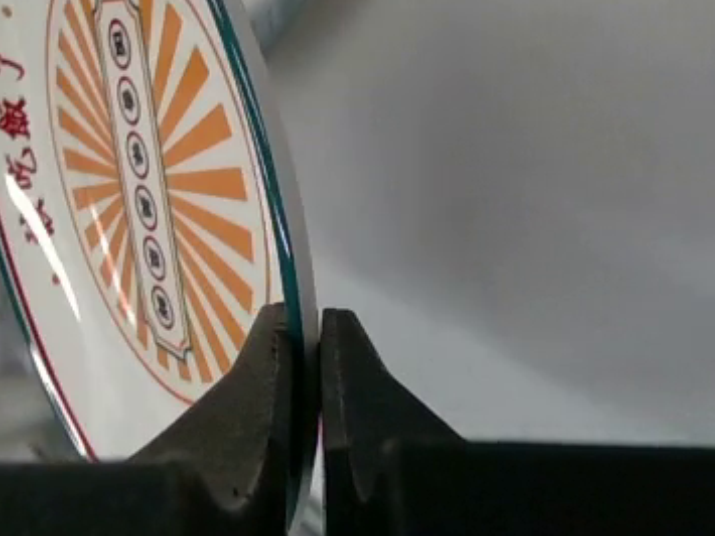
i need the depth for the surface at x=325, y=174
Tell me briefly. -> Around 36 cm.
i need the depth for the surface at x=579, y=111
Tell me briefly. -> Around 27 cm.
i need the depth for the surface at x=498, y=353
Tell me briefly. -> Around 31 cm.
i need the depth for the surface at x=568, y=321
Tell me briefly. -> Around 28 cm.
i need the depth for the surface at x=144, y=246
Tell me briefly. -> Around 20 cm.
